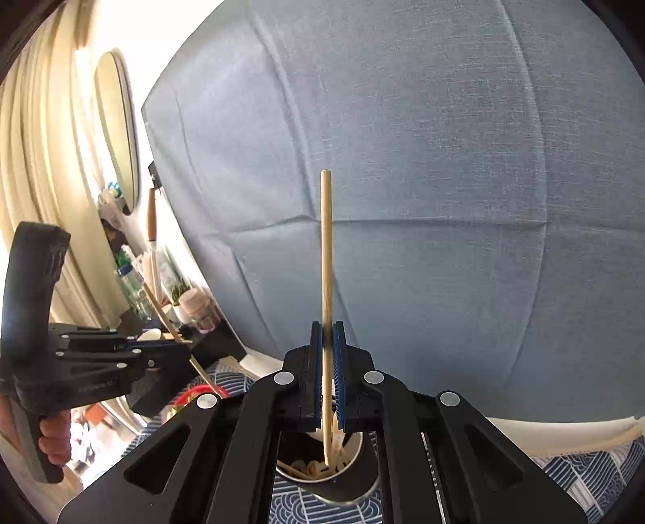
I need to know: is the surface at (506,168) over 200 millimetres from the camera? No
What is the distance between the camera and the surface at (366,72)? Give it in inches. Looks like 5.7 inches.
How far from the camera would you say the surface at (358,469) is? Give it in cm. Close to 17.5 centimetres.
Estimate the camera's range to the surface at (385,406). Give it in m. That's 0.063 metres.
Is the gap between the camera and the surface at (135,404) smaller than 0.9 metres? Yes
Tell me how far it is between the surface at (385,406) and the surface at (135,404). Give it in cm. I'd say 61.0 centimetres.
